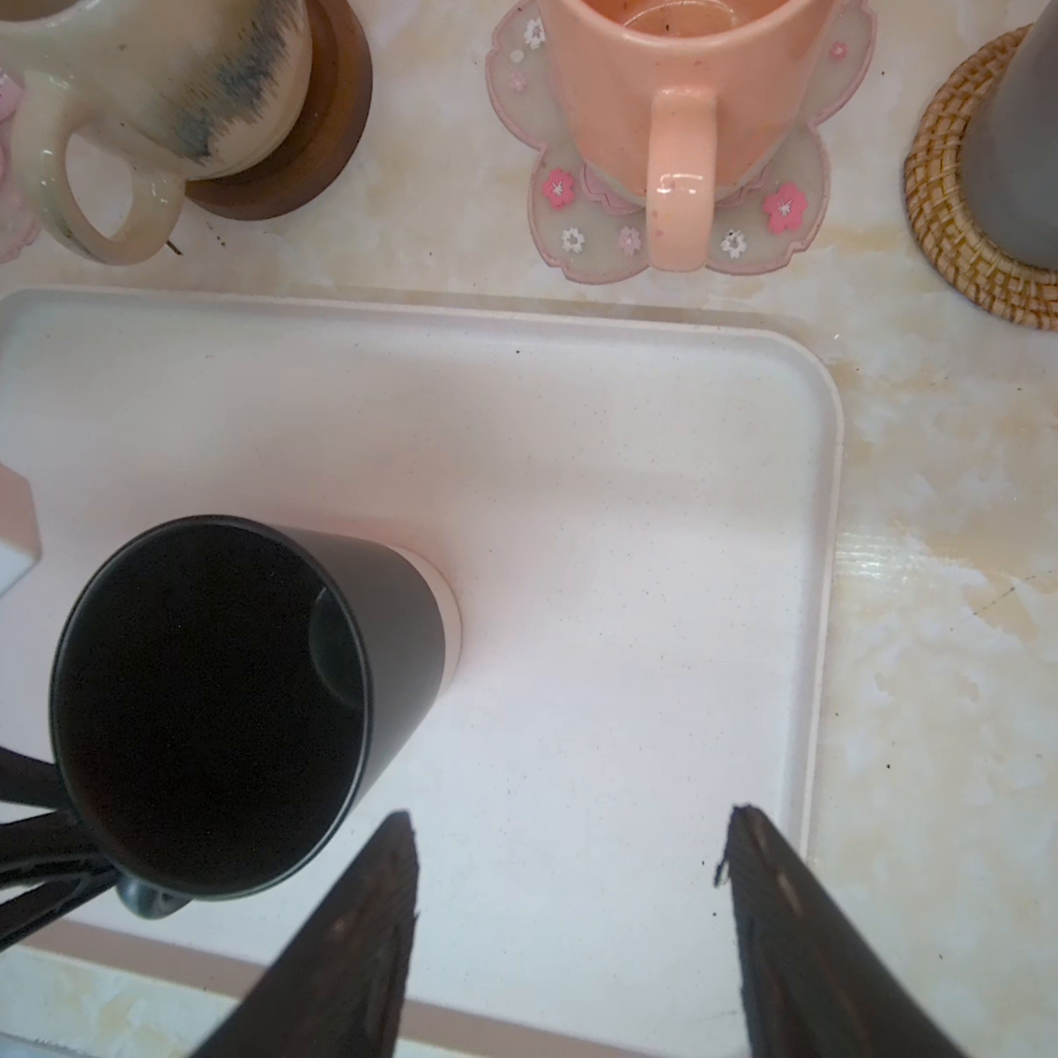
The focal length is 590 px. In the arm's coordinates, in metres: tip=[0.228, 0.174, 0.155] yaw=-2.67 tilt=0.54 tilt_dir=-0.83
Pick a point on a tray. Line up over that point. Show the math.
Tray: at (606, 468)
Going straight down, the gripper lands at: (618, 665)
Gap right in the image ≈ -0.004 m
Gap up in the image ≈ 0.073 m
Image right, in the arm's axes = (cos(yaw), sin(yaw)) = (cos(-2.67), sin(-2.67)) = (-0.891, -0.454)
Image up, in the arm's axes = (-sin(yaw), cos(yaw)) = (0.454, -0.891)
Move = gap right * image right + gap up * image up = -0.004 * (-0.891, -0.454) + 0.073 * (0.454, -0.891) = (0.037, -0.063) m
Goal = tip + move = (0.228, 0.174) + (0.037, -0.063) = (0.265, 0.111) m
Length of the move = sqrt(0.037^2 + (-0.063)^2) = 0.073 m
Lined up to begin with (within 0.02 m)? 0.073 >= 0.02, so no
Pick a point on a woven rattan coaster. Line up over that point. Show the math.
Woven rattan coaster: at (1017, 292)
Going straight down, the gripper lands at: (618, 665)
Gap right in the image ≈ 0.148 m
Gap up in the image ≈ 0.131 m
Image right, in the arm's axes = (cos(yaw), sin(yaw)) = (cos(-2.67), sin(-2.67)) = (-0.891, -0.454)
Image up, in the arm's axes = (-sin(yaw), cos(yaw)) = (0.454, -0.891)
Move = gap right * image right + gap up * image up = 0.148 * (-0.891, -0.454) + 0.131 * (0.454, -0.891) = (-0.072, -0.184) m
Goal = tip + move = (0.228, 0.174) + (-0.072, -0.184) = (0.156, -0.010) m
Length of the move = sqrt((-0.072)^2 + (-0.184)^2) = 0.198 m
Lined up to begin with (within 0.02 m)? 0.198 >= 0.02, so no
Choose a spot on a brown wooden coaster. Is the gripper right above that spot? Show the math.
Brown wooden coaster: at (294, 174)
Going straight down, the gripper lands at: (618, 665)
Gap right in the image ≈ -0.134 m
Gap up in the image ≈ 0.191 m
Image right, in the arm's axes = (cos(yaw), sin(yaw)) = (cos(-2.67), sin(-2.67)) = (-0.891, -0.454)
Image up, in the arm's axes = (-sin(yaw), cos(yaw)) = (0.454, -0.891)
Move = gap right * image right + gap up * image up = -0.134 * (-0.891, -0.454) + 0.191 * (0.454, -0.891) = (0.206, -0.109) m
Goal = tip + move = (0.228, 0.174) + (0.206, -0.109) = (0.434, 0.065) m
Length of the move = sqrt(0.206^2 + (-0.109)^2) = 0.233 m
Lined up (within 0.02 m)? 0.233 >= 0.02, so no
